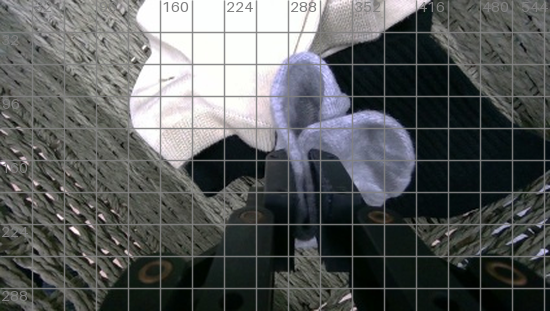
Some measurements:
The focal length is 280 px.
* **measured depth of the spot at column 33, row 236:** 129 millimeters
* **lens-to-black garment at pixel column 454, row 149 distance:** 124 millimeters
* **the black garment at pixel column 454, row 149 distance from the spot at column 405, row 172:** 35 millimeters
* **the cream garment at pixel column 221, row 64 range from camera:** 120 millimeters
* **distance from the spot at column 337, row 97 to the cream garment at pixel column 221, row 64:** 53 millimeters
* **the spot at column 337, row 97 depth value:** 97 millimeters
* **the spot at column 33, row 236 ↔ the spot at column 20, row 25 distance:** 121 millimeters
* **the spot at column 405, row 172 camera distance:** 109 millimeters
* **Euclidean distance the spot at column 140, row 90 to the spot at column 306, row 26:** 96 millimeters
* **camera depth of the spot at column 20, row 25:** 160 millimeters
